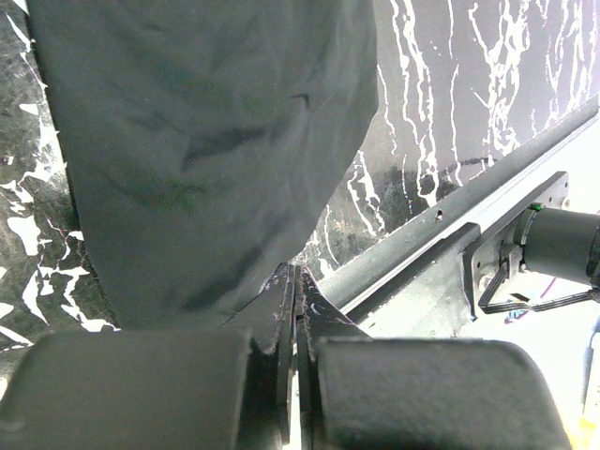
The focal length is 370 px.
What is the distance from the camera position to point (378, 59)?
0.690 ft

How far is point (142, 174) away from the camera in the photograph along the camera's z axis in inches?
5.73

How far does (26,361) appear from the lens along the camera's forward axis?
0.034 metres

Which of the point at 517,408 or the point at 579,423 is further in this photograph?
the point at 579,423

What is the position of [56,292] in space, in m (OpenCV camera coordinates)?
(-0.091, 0.024, 0.135)

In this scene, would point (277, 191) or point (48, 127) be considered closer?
point (48, 127)

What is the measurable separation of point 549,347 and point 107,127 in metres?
0.554

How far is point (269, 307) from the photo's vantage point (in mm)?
98

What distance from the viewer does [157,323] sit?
16.0 centimetres

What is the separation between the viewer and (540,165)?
39.1 cm

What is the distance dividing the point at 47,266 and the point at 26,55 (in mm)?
72

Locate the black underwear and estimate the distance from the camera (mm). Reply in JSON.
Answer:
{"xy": [206, 141], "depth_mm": 159}

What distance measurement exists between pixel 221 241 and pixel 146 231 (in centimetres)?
3.4

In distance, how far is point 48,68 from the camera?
0.122m

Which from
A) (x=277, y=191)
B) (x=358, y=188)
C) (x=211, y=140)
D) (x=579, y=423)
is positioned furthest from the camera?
(x=579, y=423)

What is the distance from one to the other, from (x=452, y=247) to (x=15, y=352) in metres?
0.277

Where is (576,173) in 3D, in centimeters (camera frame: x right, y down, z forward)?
(33.5, -6.7, 44.0)

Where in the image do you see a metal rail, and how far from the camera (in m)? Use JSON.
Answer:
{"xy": [441, 244], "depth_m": 0.298}

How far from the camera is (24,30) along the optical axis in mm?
117
